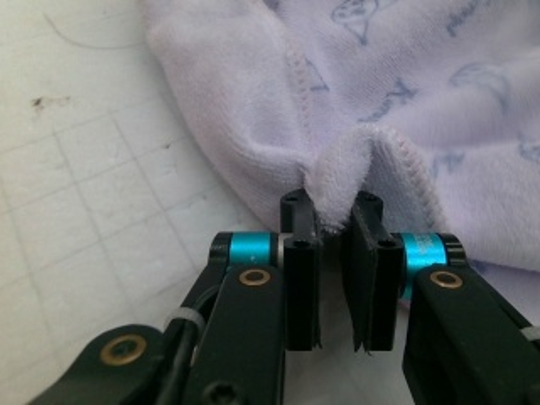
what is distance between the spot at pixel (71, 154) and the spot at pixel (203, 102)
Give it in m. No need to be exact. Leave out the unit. 0.05
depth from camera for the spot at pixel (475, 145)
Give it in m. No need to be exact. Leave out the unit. 0.13
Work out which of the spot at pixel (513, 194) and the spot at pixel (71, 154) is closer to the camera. spot at pixel (513, 194)
